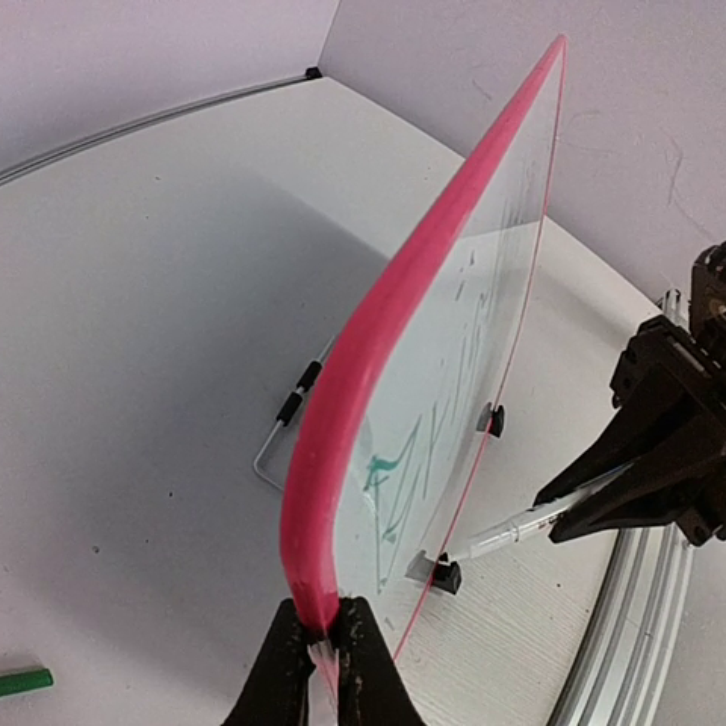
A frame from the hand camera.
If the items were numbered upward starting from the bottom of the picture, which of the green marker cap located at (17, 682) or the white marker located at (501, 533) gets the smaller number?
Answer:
the green marker cap
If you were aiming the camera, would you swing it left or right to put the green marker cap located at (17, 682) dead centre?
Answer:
left
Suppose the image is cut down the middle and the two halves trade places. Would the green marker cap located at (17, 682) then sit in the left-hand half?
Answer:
no
